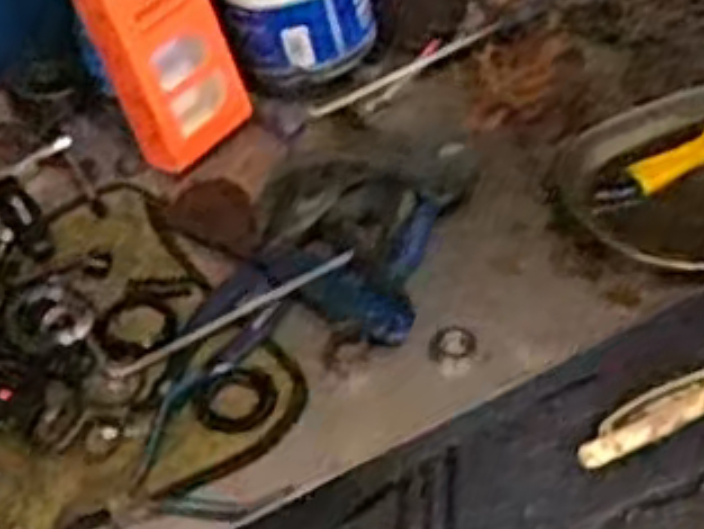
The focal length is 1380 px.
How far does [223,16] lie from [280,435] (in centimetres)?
31.6

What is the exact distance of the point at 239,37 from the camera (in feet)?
3.144

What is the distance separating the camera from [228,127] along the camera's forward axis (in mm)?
956

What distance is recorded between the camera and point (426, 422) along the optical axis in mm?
778

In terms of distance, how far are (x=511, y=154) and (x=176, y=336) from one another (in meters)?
0.269

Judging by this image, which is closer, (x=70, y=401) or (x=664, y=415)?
(x=70, y=401)

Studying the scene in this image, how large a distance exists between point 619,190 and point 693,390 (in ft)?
0.472

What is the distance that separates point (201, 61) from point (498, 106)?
0.214m

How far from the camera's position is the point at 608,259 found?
0.875 metres

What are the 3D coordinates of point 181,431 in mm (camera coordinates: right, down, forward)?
(-97, 94, 787)

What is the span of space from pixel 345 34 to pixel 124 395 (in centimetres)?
30.2

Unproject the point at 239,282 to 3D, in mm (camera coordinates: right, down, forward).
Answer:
(-70, 11, 855)

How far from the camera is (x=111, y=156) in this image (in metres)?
0.946

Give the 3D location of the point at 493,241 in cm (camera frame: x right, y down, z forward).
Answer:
(9.0, -1.4, 87.9)

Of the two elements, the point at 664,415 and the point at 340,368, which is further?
the point at 664,415

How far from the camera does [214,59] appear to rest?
0.943m

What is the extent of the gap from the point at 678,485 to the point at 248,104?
417 millimetres

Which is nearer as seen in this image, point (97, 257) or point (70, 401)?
point (70, 401)

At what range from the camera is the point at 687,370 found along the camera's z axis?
3.050 ft

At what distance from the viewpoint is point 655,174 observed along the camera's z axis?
2.982 ft

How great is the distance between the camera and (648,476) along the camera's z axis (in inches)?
39.13
